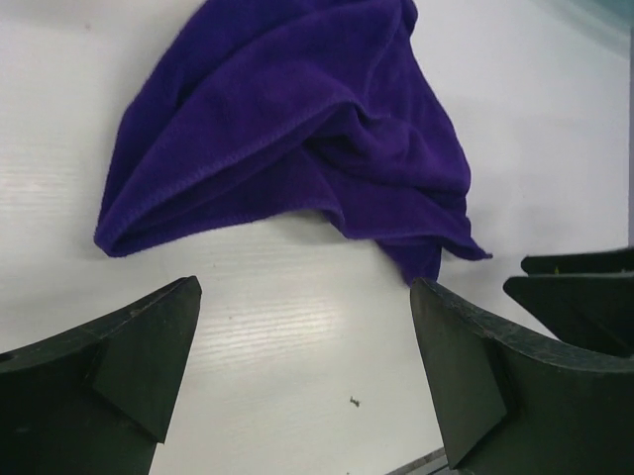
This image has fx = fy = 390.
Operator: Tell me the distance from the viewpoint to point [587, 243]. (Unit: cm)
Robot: 51.6 centimetres
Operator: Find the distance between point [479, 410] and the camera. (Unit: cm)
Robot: 8.7 centimetres
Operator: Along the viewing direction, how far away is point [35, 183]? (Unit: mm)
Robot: 192 millimetres
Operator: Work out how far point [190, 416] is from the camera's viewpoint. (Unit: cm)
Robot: 23.6 centimetres
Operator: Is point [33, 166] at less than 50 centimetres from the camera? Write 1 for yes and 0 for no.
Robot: 1
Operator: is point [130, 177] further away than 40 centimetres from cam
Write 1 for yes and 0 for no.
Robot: 0
